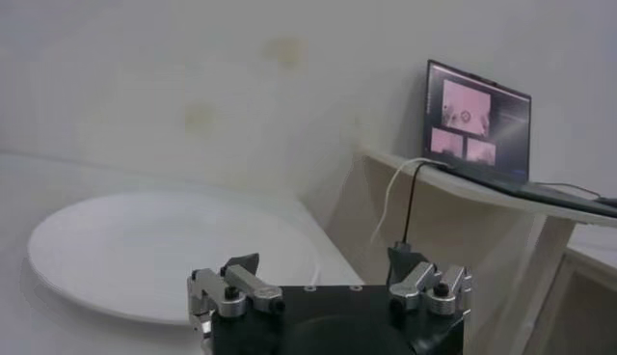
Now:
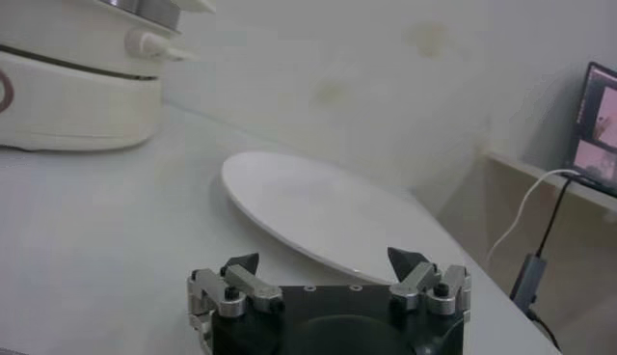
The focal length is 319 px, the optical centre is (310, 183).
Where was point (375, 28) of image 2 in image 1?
[230, 46]
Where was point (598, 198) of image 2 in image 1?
[439, 181]
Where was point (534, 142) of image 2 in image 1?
[400, 134]
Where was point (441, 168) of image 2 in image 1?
[323, 171]
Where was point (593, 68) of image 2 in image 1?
[432, 65]
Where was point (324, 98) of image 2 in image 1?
[192, 122]
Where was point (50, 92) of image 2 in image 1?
out of view
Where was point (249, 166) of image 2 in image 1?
[88, 215]
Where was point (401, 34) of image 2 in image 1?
[257, 49]
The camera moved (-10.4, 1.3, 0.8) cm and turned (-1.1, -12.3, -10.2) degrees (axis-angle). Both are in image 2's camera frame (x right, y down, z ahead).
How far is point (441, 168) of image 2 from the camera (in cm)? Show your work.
Match in image 1: (323, 171)
Lens distortion: small
Corrected for the turn = (323, 171) rotated by (1.1, 12.3, 10.2) degrees = (396, 173)
Disparity in x = 396 - 441 = -45 px
Pixels from centre = 396 - 310 = 86 px
Depth = (focal length * move right - pixels from centre * move ahead) / disparity = (319 * (-10.4) - 86 * 0.8) / (-45) = (-3317.6 - 68.8) / (-45) = -3386.4 / (-45) = 75.3 cm
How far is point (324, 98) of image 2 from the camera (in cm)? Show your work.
Match in image 1: (192, 122)
Lens distortion: small
Corrected for the turn = (192, 122) rotated by (1.1, 12.3, 10.2) degrees = (277, 106)
Disparity in x = 277 - 324 = -47 px
Pixels from centre = 277 - 310 = -33 px
Depth = (focal length * move right - pixels from centre * move ahead) / disparity = (319 * (-10.4) - (-33) * 0.8) / (-47) = (-3317.6 - (-26.4)) / (-47) = -3291.2 / (-47) = 70.0 cm
